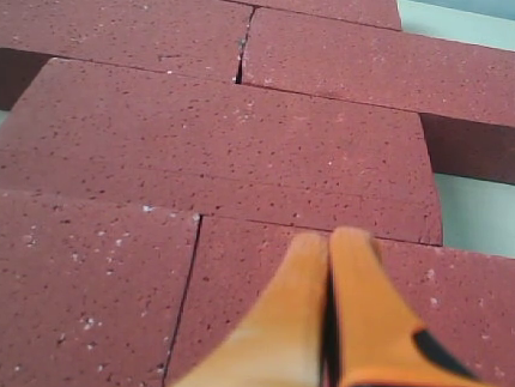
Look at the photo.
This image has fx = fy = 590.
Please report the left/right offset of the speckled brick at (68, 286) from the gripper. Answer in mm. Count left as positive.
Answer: +106
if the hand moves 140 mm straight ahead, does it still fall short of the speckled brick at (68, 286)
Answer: no
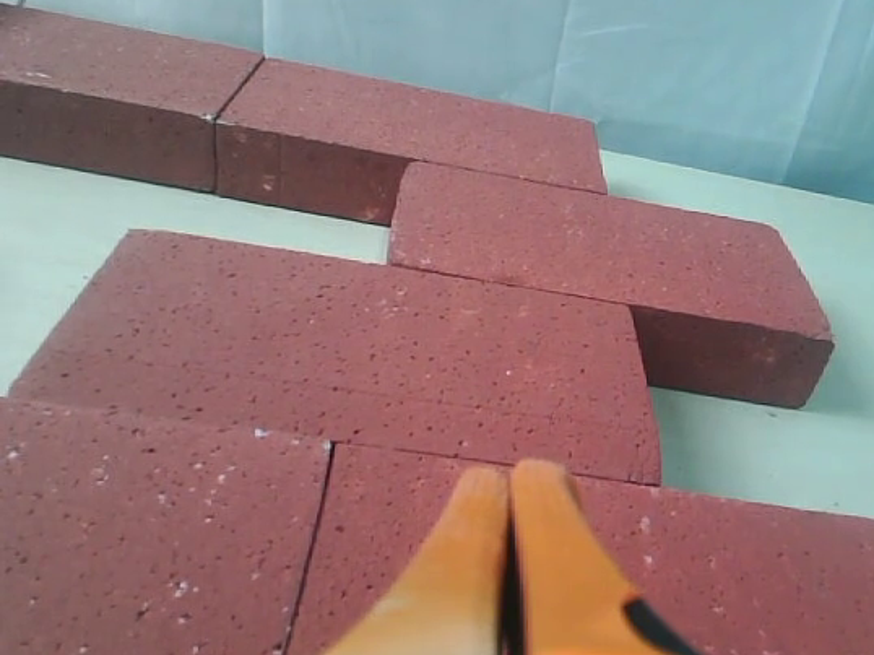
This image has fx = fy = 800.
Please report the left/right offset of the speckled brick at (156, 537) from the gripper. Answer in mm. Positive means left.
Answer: +106
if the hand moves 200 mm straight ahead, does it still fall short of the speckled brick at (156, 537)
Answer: no
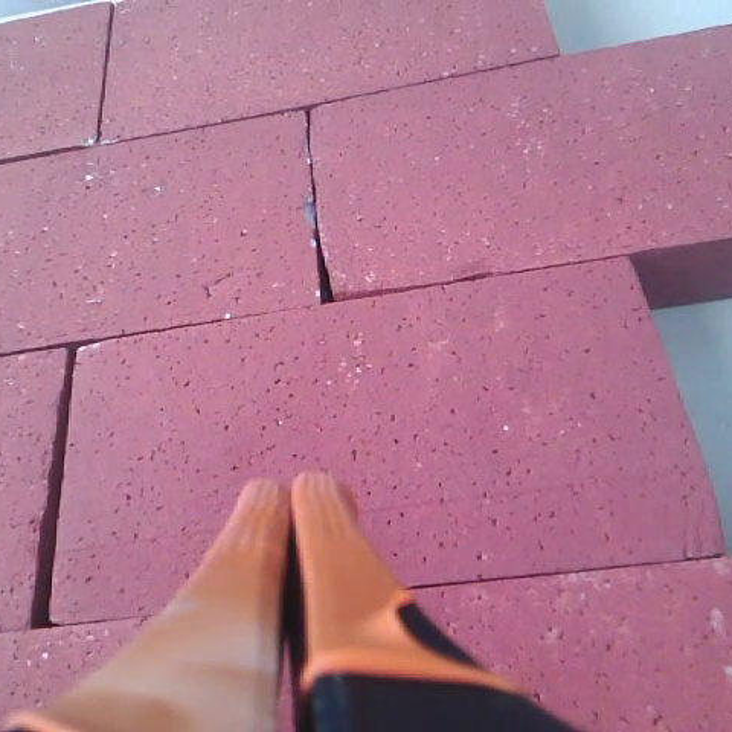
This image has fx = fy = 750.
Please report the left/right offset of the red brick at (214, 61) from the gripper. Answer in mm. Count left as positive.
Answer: +43
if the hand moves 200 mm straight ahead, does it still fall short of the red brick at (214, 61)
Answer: yes
